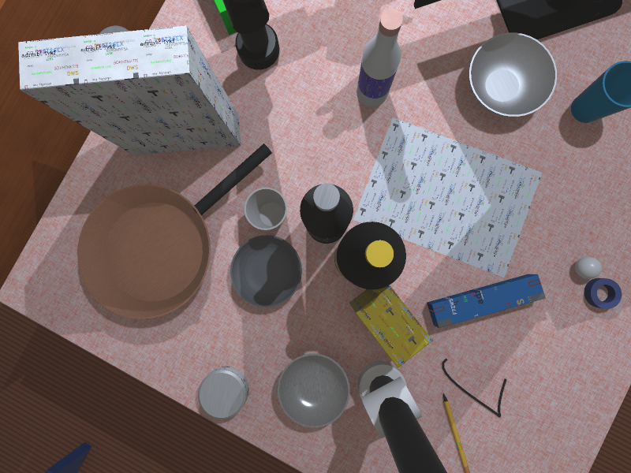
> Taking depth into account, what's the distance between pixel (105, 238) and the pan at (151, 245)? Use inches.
3.4 inches
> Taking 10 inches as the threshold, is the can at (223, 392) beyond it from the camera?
Yes
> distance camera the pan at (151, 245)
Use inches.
Its depth is about 30.2 inches.
